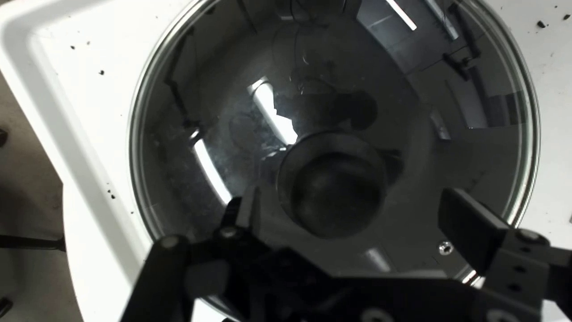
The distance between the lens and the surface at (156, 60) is 20cm.
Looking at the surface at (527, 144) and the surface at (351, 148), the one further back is the surface at (527, 144).
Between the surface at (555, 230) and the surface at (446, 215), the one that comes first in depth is the surface at (446, 215).
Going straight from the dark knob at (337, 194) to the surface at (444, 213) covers 6cm.
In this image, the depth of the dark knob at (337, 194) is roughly 14cm.
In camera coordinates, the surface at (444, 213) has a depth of 16cm.
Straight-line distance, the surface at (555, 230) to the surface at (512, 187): 17cm.
